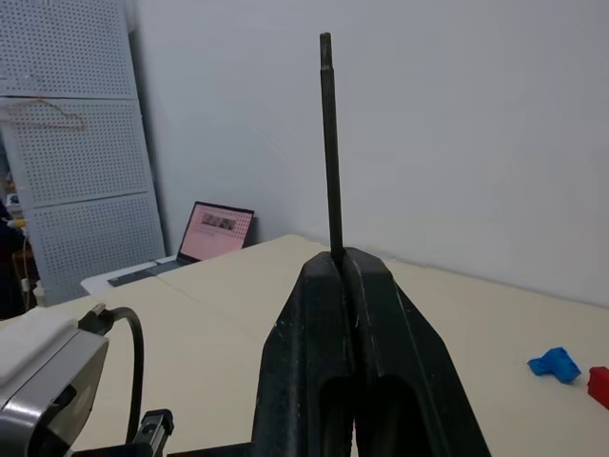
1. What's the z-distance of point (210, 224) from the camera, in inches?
45.3 inches.
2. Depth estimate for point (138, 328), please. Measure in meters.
0.228 meters.
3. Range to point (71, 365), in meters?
0.123 meters.
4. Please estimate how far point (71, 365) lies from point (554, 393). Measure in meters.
0.451 meters.
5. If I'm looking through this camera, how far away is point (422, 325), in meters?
0.068 meters.
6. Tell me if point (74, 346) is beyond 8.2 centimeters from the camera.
Yes.
